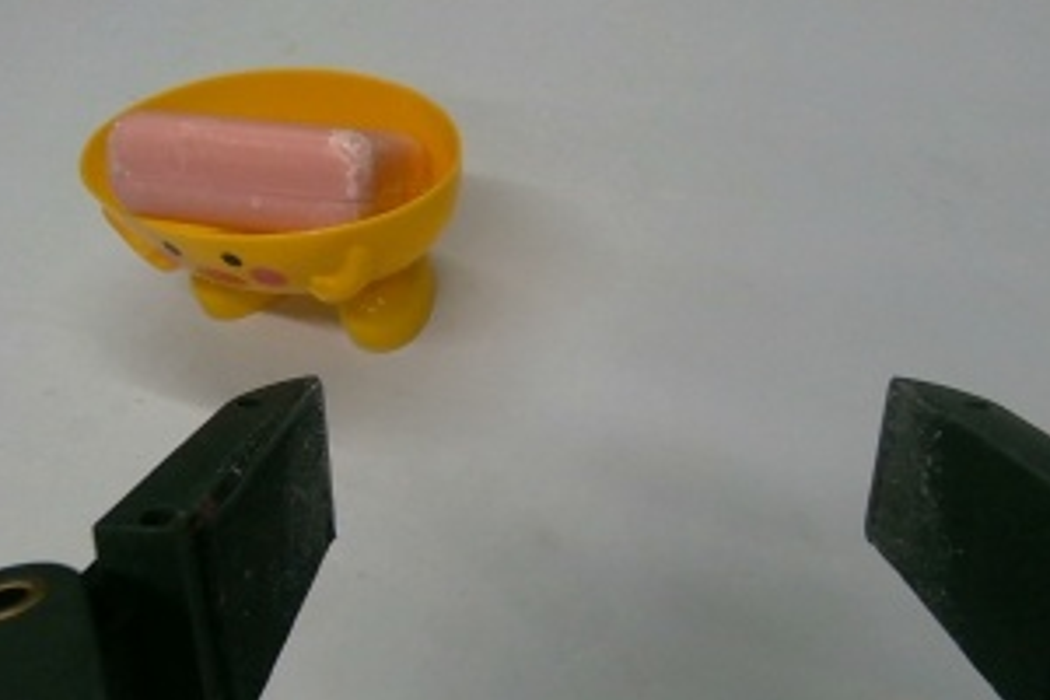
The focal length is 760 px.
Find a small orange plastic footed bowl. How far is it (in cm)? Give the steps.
Pixel: (390, 309)
Endpoints: (238, 316), (292, 70)
Size in pixels = √((292 − 238)² + (316 − 70)²) = 252 px
Actual size ≈ 8.3 cm
Depth = focal length × actual size ÷ size in pixels = 760 × 8.3 ÷ 252 = 25.0 cm
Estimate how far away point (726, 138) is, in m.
0.28
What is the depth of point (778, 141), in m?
0.27
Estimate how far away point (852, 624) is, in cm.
17.3
